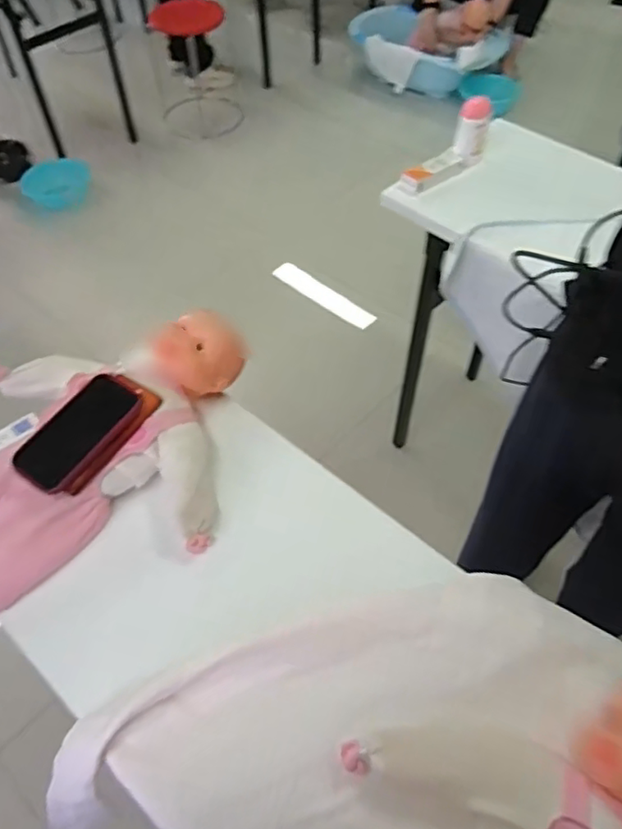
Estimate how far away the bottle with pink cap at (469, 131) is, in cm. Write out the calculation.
Opposite edges: (482, 96), (465, 164)
Physical span across the view ~ 13.9 cm
Apparent span = sqrt((482 - 465)**2 + (164 - 96)**2) = 70 px
Focal length ~ 620 px
Depth = focal length * physical span / apparent span = 620 * 13.9 / 70 = 123.1 cm
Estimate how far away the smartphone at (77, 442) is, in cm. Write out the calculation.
Opposite edges: (136, 382), (33, 485)
Physical span across the view ~ 17.8 cm
Apparent span = sqrt((136 - 33)**2 + (485 - 382)**2) = 146 px
Depth = focal length * physical span / apparent span = 620 * 17.8 / 146 = 75.6 cm
